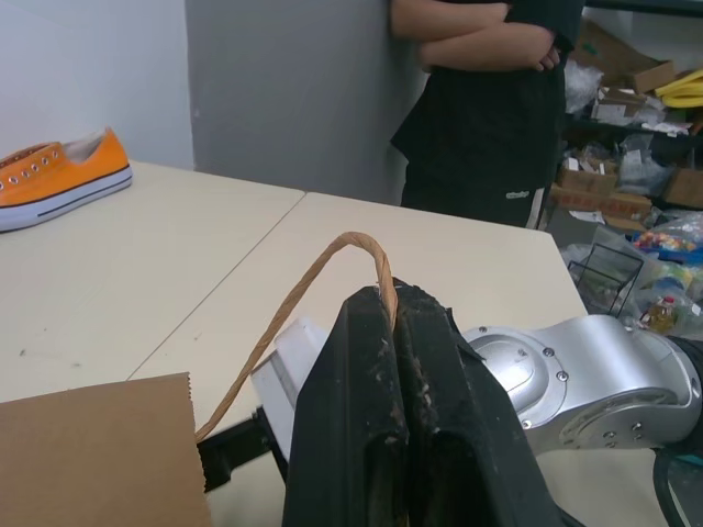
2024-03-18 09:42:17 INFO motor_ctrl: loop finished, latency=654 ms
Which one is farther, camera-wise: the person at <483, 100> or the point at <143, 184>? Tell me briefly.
The person at <483, 100> lies farther out.
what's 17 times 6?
it's 102
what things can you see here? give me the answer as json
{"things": ["shoe", "table", "person", "twisted cord", "piece of cardboard", "gripper", "robot arm", "shelves", "boxes", "plastic bags"]}
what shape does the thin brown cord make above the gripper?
it bends over in an arch, like an upside-down u.
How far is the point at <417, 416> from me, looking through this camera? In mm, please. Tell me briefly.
About 60 mm.
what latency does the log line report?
654 ms
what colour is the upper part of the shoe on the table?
the upper part of the shoe is orange.
